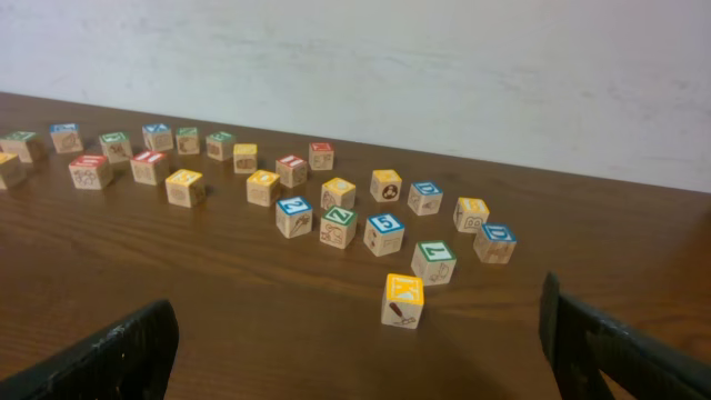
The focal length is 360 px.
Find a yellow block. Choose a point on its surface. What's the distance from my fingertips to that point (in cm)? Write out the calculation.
Where the fingertips would meet: at (351, 330), depth: about 9.5 cm
Yellow block: at (406, 292), depth: about 28.9 cm
Forward = object depth - fingertip depth = 28.9 - 9.5 = 19.4 cm
Right of the fingertips: about 4.4 cm
Down from the fingertips: about 4.1 cm
Total distance = sqrt(forward^2 + right^2 + down^2) = sqrt(19.4^2 + 4.4^2 + 4.1^2) = 20.3 cm
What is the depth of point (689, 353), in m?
0.30
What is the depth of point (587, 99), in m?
0.55
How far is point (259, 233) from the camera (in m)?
0.38
